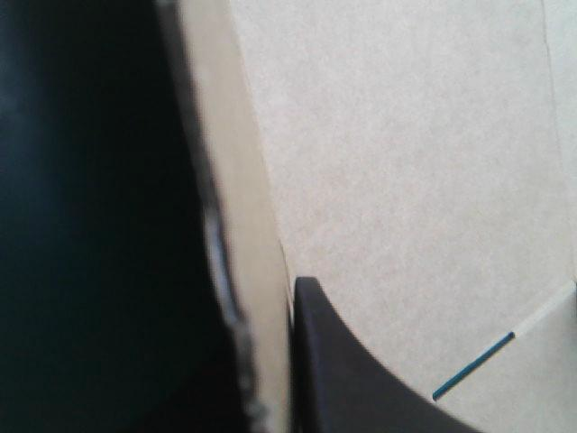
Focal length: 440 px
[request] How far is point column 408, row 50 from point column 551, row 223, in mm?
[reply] ~133 mm.
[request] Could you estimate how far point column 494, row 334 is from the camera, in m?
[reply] ~0.22 m.
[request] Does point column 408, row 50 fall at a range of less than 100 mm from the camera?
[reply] No.
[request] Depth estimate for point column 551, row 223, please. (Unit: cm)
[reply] ~24 cm.
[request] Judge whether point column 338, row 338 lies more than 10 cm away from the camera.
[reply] No.
